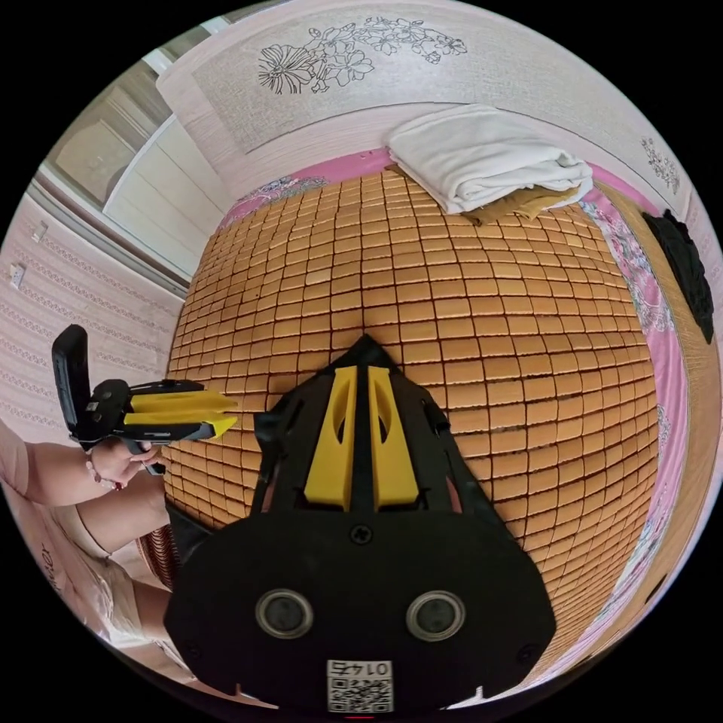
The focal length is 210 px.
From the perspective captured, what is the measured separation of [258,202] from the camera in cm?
38.4

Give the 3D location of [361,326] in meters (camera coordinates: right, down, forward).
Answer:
(-0.002, -0.049, 0.240)

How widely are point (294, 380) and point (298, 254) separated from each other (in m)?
0.200

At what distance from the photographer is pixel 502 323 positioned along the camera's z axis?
201mm

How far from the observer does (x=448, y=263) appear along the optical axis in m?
0.232

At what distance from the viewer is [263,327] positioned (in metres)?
0.277

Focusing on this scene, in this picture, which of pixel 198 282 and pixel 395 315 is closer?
pixel 395 315

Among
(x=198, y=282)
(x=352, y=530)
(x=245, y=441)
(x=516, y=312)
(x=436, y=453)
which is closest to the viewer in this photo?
(x=352, y=530)

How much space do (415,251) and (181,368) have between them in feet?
1.477

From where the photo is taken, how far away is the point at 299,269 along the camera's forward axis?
28.5 cm

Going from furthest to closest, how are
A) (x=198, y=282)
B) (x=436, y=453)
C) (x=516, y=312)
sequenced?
(x=198, y=282) → (x=516, y=312) → (x=436, y=453)

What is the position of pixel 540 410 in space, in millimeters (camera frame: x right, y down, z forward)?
(187, 43, 173)

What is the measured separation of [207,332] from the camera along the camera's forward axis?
12.33 inches

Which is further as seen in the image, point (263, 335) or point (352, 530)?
point (263, 335)

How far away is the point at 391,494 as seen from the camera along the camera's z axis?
58 millimetres

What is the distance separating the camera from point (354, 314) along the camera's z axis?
0.245m

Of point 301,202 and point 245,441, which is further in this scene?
point 301,202

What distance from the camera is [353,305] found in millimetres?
248

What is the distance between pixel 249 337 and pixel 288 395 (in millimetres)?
113

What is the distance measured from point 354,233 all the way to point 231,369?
272mm

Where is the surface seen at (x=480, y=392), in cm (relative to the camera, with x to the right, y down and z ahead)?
(11.9, 2.3, 19.3)

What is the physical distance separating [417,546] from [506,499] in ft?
0.665

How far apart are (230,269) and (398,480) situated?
0.448 metres
